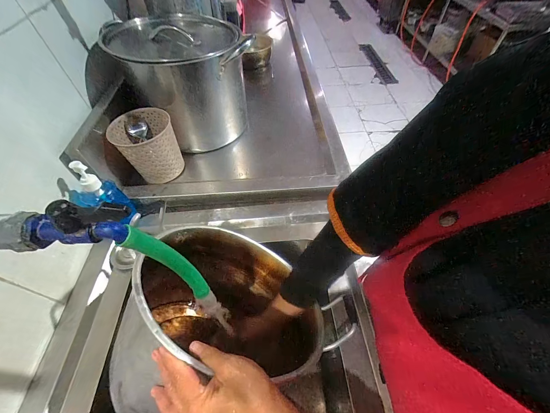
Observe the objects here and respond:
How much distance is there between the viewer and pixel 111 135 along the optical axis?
560mm

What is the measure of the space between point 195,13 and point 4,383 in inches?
34.95

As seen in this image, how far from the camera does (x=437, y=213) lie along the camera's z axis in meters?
0.210

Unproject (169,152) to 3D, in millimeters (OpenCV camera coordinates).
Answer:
(-254, -128, 587)

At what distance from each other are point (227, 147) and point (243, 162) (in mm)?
81

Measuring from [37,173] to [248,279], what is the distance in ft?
1.550

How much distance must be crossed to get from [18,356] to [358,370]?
52.7 centimetres

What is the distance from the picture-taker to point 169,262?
0.880ft

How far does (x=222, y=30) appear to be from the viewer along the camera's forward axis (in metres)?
0.677

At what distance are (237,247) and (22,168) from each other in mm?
432

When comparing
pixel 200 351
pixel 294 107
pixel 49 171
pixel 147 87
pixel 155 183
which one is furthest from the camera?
pixel 294 107

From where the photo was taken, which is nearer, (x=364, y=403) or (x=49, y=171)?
(x=364, y=403)

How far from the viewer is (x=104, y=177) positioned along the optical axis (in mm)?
521

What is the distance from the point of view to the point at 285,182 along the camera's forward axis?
2.015ft

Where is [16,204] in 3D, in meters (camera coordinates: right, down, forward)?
(-0.525, -0.005, 0.498)

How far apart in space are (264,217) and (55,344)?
0.451 meters

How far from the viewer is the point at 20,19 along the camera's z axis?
1.386ft

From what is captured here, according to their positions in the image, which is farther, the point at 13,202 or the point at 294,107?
the point at 294,107

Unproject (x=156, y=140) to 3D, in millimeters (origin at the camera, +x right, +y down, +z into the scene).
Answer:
(-261, -144, 539)

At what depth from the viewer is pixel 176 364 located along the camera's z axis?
25.0 centimetres

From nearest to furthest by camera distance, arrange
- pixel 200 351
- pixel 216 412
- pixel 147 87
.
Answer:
pixel 216 412 → pixel 200 351 → pixel 147 87

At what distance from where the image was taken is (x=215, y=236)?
1.679 ft
